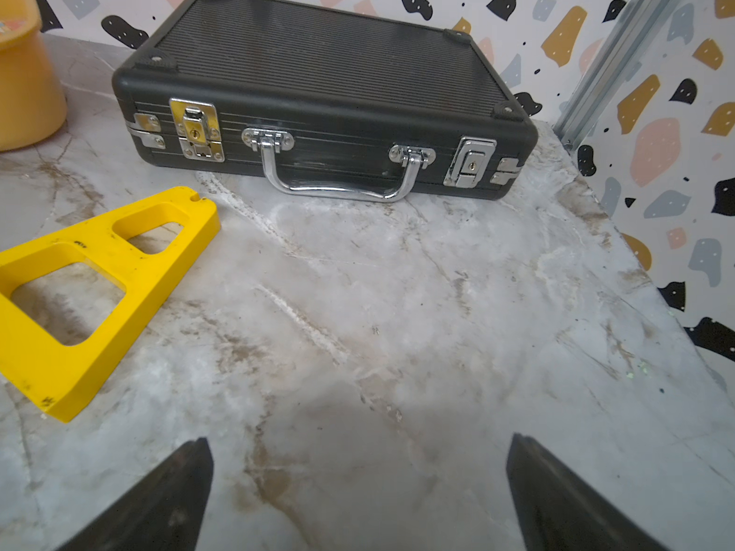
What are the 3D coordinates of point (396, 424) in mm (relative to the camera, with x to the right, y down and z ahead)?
(14, 69, 159)

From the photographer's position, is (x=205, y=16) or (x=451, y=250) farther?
(x=205, y=16)

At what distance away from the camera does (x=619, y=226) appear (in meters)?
0.368

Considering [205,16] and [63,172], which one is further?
[205,16]

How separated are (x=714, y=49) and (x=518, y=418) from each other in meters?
0.374

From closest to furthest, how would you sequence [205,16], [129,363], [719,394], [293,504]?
[293,504]
[129,363]
[719,394]
[205,16]

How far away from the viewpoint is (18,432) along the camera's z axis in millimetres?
130

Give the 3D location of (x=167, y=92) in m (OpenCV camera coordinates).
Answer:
(-0.127, -0.108, 0.197)

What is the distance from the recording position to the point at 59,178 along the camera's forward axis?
0.215 metres

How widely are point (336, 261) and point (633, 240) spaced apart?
34.1 cm

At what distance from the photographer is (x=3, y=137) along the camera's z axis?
0.690ft

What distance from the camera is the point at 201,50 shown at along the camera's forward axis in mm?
228

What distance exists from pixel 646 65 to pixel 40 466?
570 mm

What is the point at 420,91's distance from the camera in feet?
0.815

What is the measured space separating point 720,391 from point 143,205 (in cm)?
37.9

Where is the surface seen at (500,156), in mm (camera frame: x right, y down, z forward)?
(102, -85, 246)

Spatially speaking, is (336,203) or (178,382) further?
(336,203)

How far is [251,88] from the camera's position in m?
0.207

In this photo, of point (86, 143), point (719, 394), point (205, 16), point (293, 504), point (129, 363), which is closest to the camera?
point (293, 504)

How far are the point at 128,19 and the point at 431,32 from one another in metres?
0.342

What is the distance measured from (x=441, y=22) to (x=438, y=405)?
38.9 centimetres

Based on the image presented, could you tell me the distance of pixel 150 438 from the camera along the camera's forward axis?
137 millimetres

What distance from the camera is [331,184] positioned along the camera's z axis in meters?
0.245
